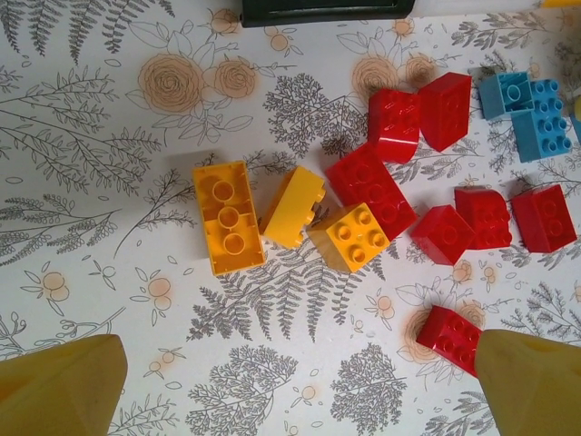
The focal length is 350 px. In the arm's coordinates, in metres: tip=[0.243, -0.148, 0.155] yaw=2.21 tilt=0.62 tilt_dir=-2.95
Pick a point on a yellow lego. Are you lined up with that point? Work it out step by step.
Yellow lego: pixel (301, 190)
Where the gripper would land if lowered straight down: (235, 293)
Gap right in the picture: about 0.036 m
Gap up in the picture: about 0.063 m
Picture right, in the arm's axes = (cos(yaw), sin(yaw)) = (cos(2.21), sin(2.21)) = (-0.597, 0.803)
Picture up, in the arm's axes = (-sin(yaw), cos(yaw)) = (-0.803, -0.597)
Move = gap right * picture right + gap up * picture up = 0.036 * (-0.597, 0.803) + 0.063 * (-0.803, -0.597) = (-0.072, -0.009) m
Goal = tip + move = (0.243, -0.148) + (-0.072, -0.009) = (0.171, -0.157) m
Length of the move = sqrt((-0.072)^2 + (-0.009)^2) = 0.073 m
Lined up (within 0.02 m)? 0.073 >= 0.02, so no
